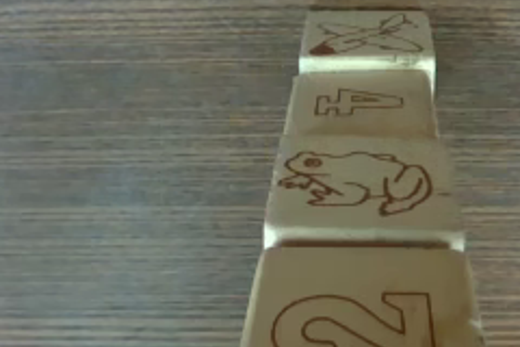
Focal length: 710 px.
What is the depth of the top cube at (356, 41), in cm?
16.6
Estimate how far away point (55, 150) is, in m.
0.203
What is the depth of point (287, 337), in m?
0.084
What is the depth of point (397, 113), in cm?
13.5
